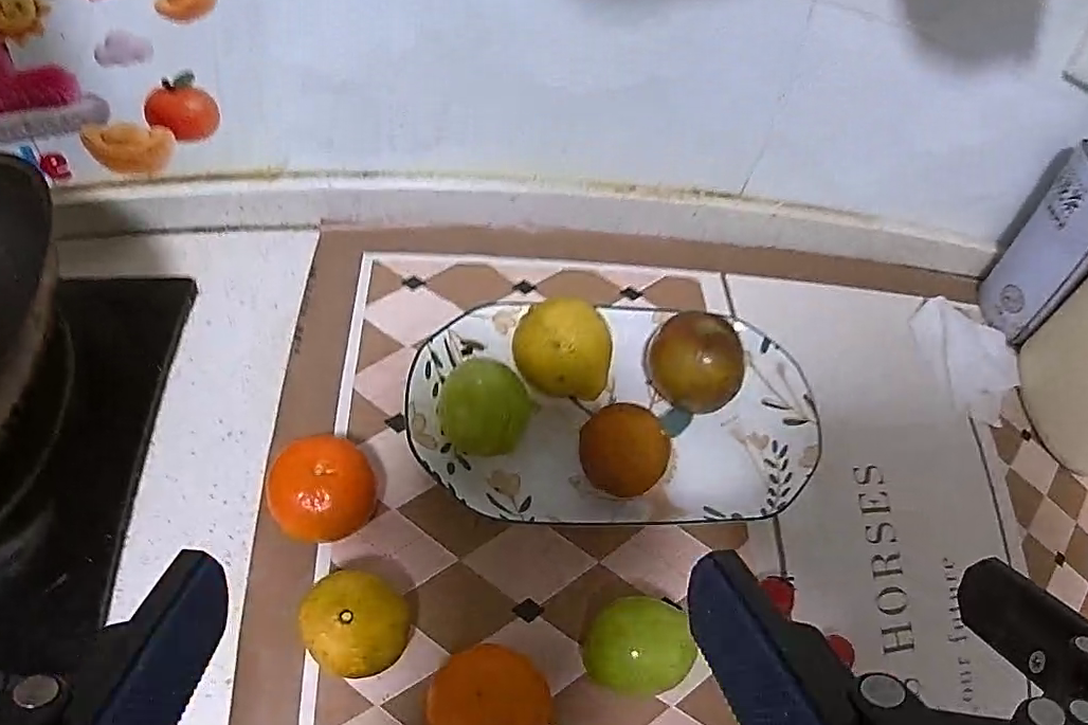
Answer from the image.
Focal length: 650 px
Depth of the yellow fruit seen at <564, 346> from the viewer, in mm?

375 mm.

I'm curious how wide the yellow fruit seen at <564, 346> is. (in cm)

Best guess: 6.0 cm.

